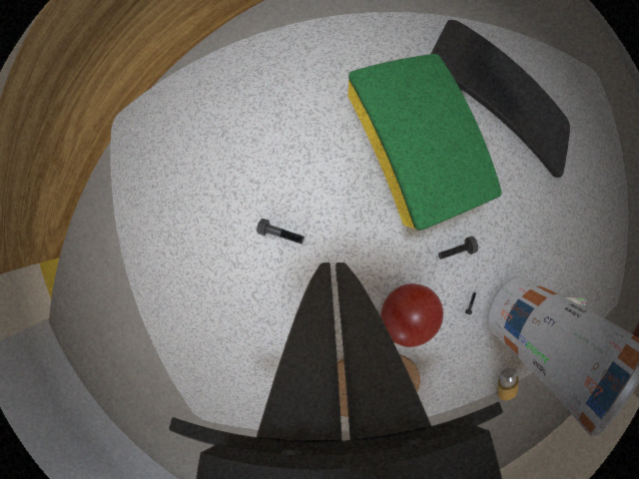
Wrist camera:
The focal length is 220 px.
**Question:** I want to know how far the bolt at column 470, row 304 is from the plug at column 508, row 384. Round it.
**Answer:** 4 inches

**Question:** Has the plug at column 508, row 384 got more than 3 inches of space between it and the camera?
**Answer:** yes

**Question:** Does the can at column 534, row 334 sit beyond the 7.3 inches mark from the camera?
**Answer:** no

**Question:** So how far away from us is the phone at column 506, row 93 in this picture? Round it.
**Answer:** 4 inches

**Question:** How far into the scene is the sponge at column 423, row 139, counting from the camera? Round it.
**Answer:** 4 inches

**Question:** Find the depth of the ball at column 412, row 314. Round it.
**Answer:** 4 inches

**Question:** Depth reading at the bolt at column 470, row 304? Round it.
**Answer:** 5 inches

